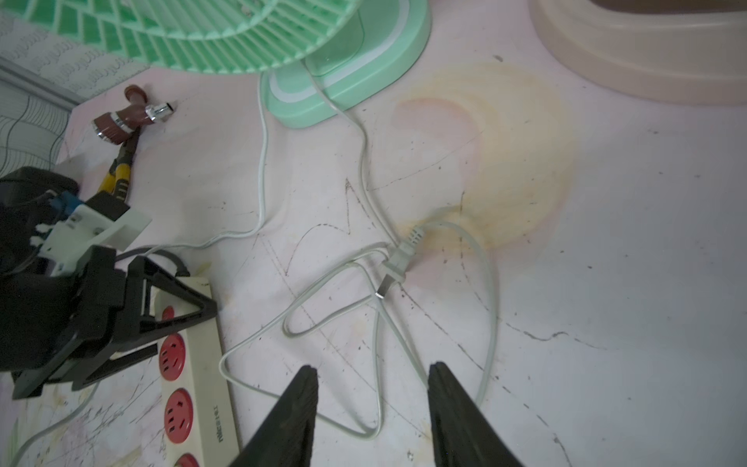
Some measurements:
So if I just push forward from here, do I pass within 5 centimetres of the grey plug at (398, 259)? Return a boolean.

true

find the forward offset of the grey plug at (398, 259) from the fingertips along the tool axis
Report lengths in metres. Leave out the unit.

0.101

